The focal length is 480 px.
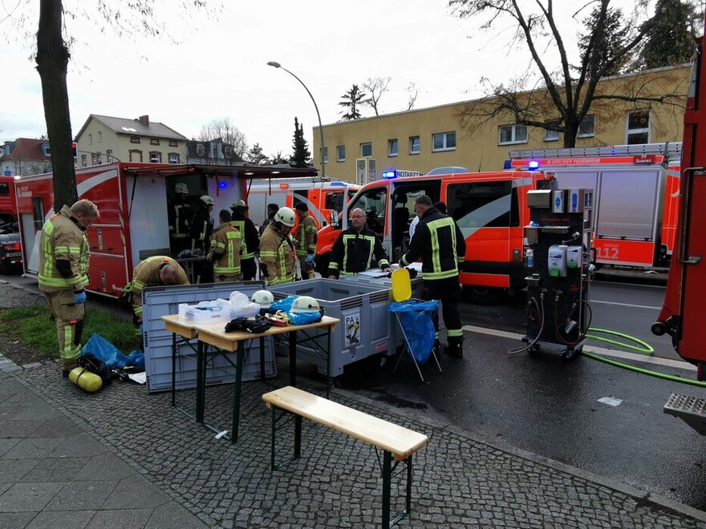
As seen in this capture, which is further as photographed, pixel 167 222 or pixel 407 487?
pixel 167 222

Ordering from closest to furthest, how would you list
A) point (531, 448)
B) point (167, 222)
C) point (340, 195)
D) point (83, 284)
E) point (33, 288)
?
1. point (531, 448)
2. point (83, 284)
3. point (167, 222)
4. point (33, 288)
5. point (340, 195)

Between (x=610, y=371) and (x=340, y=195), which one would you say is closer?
(x=610, y=371)

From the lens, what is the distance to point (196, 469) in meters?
3.37

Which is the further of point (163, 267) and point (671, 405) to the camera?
point (163, 267)

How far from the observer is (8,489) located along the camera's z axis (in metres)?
3.17

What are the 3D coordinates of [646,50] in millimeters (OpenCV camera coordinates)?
(8841, -6471, 14422)

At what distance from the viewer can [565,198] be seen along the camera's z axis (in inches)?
217

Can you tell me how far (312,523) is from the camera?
279 centimetres

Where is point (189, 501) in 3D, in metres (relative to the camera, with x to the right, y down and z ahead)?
(-1.03, 1.49, 3.02)

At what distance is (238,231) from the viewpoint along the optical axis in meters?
7.18

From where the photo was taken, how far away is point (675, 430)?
156 inches

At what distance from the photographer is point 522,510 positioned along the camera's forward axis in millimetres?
2918

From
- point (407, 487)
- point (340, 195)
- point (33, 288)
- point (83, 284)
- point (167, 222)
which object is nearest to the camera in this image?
point (407, 487)

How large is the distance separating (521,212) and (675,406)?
16.8 feet

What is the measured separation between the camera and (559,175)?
11.8 metres

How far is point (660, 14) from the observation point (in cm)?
1314

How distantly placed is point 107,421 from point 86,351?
1.33 metres

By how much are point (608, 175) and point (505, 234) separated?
4.76m

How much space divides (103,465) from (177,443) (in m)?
0.52

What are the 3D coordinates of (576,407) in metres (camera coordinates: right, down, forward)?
(2.09, 1.34, 4.46)

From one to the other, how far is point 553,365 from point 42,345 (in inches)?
252

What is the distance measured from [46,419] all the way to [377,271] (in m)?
3.80
